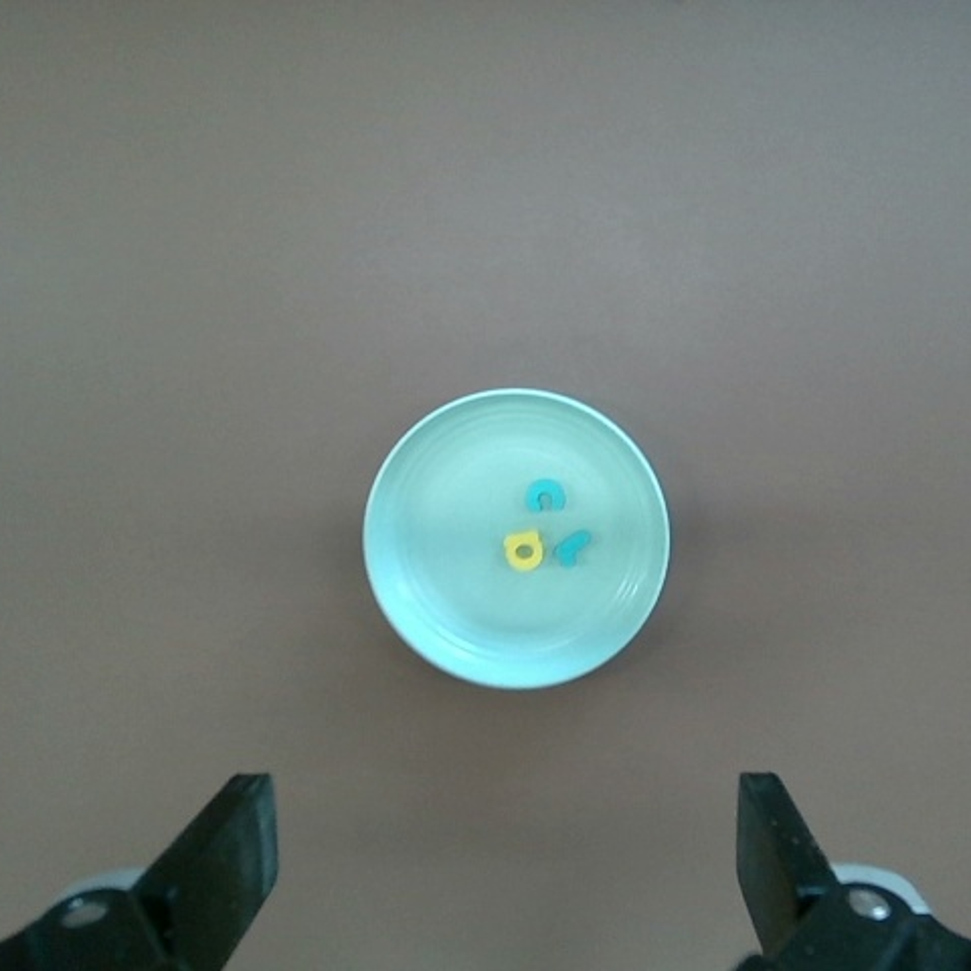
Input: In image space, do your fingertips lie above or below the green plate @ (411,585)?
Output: below
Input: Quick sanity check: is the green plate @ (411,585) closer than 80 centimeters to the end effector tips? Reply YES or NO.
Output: YES
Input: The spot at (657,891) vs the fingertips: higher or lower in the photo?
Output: lower
